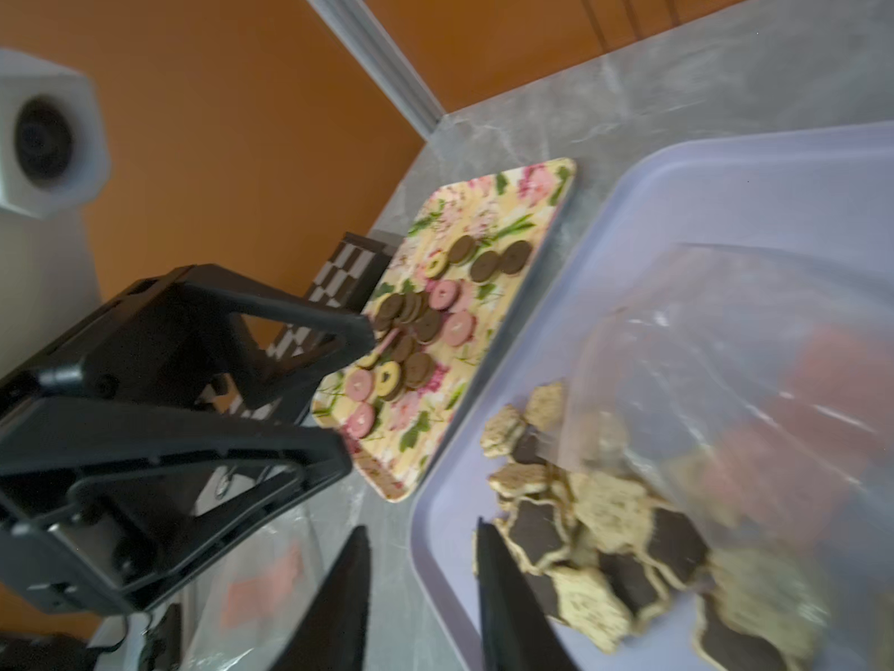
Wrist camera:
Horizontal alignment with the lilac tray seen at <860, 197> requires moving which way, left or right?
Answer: right
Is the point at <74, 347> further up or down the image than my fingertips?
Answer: Up.
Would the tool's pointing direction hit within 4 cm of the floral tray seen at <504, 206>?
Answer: No.
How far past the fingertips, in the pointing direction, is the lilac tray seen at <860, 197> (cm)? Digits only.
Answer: 11.8
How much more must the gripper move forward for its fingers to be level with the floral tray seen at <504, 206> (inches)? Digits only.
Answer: 12.6
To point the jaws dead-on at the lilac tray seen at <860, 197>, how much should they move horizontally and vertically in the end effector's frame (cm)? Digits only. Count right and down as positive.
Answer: [19.9, -6.1]
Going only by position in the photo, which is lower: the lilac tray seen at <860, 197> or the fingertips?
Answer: The fingertips.
